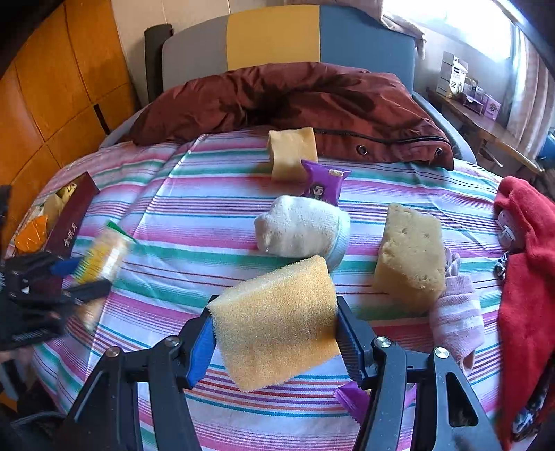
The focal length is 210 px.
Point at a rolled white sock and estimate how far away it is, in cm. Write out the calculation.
Pixel: (299, 227)
Opposite edges: (257, 216), (348, 242)
Apparent span = sqrt((348 - 257)^2 + (242 - 216)^2) = 95 px
Real span: about 7.6 cm
Distance = focal length * real span / apparent span = 210 * 7.6 / 95 = 16.8 cm
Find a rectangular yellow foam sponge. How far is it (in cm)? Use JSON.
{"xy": [277, 326], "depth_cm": 9.9}
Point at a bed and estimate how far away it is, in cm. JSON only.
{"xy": [215, 194], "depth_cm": 24.4}
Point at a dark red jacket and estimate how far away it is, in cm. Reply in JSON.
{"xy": [295, 101], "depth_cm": 27.5}
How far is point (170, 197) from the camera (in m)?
0.247
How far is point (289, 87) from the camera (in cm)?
27.3
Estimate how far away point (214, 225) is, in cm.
21.6
